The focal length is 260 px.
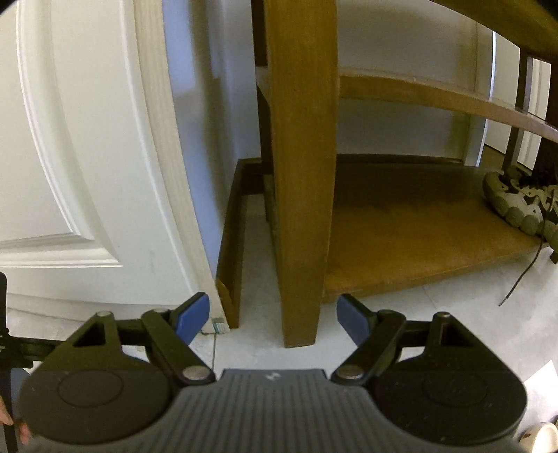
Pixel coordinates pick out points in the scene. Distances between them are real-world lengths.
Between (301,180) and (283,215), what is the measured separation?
0.03m

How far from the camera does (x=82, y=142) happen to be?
15.3 cm

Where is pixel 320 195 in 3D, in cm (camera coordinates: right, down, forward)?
(3.0, -2.9, 18.7)

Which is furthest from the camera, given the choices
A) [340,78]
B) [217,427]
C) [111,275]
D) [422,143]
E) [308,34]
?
[422,143]

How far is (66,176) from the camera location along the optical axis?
167 mm

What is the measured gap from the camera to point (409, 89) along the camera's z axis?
0.477ft

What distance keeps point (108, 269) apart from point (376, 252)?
30.2 cm

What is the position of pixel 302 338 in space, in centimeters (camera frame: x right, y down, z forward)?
(2.7, 12.3, 29.0)

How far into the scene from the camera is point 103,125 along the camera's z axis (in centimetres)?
14.9

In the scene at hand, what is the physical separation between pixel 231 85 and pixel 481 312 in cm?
61.1

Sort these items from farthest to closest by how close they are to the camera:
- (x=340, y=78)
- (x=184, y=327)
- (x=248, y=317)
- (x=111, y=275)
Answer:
(x=248, y=317) → (x=111, y=275) → (x=340, y=78) → (x=184, y=327)

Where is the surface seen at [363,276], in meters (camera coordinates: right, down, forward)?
(0.089, 0.044, 0.264)

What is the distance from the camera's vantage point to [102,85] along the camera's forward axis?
0.13 meters

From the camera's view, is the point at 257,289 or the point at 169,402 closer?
the point at 169,402

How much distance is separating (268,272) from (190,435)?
14.63 inches

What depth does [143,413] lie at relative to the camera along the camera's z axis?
0.126ft

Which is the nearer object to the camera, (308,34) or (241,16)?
(308,34)

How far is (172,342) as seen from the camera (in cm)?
6.9

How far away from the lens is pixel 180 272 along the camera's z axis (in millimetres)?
246

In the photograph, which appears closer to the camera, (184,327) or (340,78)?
(184,327)

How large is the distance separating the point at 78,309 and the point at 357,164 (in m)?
0.56

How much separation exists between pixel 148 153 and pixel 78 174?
0.07 m

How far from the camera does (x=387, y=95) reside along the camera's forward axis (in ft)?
0.48
